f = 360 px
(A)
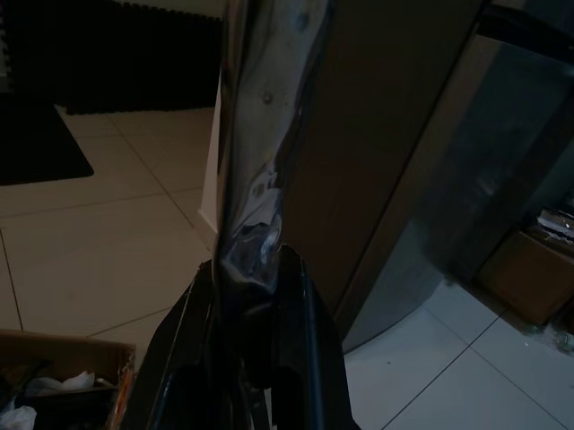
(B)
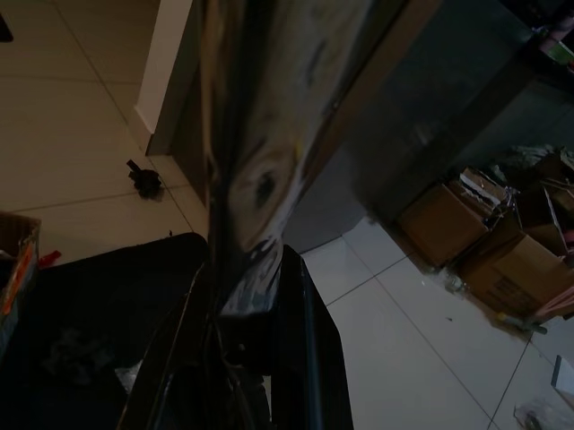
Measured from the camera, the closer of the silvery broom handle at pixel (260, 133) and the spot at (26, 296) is the silvery broom handle at pixel (260, 133).
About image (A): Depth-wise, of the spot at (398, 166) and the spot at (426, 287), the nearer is the spot at (398, 166).
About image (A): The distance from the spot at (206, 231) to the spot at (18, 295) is five hundred three millimetres.
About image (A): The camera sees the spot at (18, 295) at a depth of eight hundred forty-five millimetres.
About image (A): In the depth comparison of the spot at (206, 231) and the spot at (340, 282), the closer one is the spot at (340, 282).
